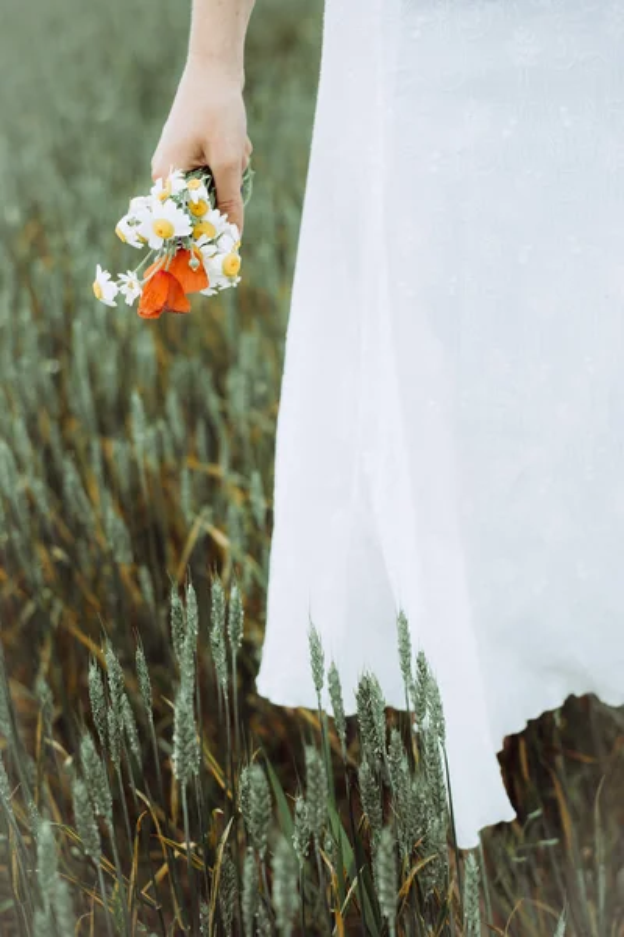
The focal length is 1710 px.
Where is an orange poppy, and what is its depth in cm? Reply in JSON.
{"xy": [170, 286], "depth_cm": 153.8}
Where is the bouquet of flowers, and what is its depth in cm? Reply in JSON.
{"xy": [175, 245], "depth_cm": 153.1}
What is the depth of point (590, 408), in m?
1.57
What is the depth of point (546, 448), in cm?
159.1
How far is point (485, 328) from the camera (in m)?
1.55
